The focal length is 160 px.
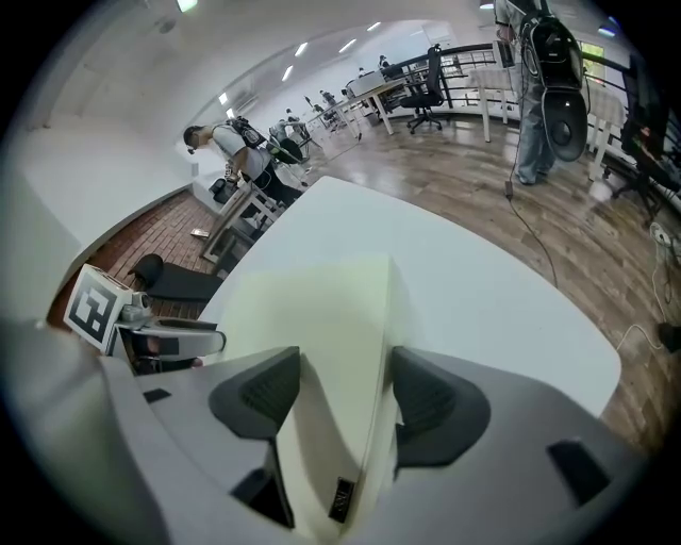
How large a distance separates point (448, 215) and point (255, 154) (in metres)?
1.871

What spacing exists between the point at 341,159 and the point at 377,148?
74.0cm

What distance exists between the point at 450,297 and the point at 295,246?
263 mm

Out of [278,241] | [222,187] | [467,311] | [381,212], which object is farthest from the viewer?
[222,187]

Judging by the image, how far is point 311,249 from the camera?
0.269 metres

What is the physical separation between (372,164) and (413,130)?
862mm

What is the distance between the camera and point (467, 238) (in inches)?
5.80

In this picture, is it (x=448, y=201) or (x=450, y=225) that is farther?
(x=448, y=201)

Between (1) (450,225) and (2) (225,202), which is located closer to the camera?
(1) (450,225)

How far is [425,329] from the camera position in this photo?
13.3 cm

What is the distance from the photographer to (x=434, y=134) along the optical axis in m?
1.536

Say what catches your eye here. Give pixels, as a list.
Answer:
- board (319, 319)

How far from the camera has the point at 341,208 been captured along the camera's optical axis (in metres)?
0.283

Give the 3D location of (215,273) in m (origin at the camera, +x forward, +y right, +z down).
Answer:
(0.681, -0.640, 0.005)

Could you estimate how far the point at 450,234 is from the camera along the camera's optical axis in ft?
0.526

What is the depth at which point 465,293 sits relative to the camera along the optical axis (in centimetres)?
12.8

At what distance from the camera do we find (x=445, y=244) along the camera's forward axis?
0.159 meters

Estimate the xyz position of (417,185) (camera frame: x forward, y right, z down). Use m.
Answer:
(1.287, 0.676, -0.787)
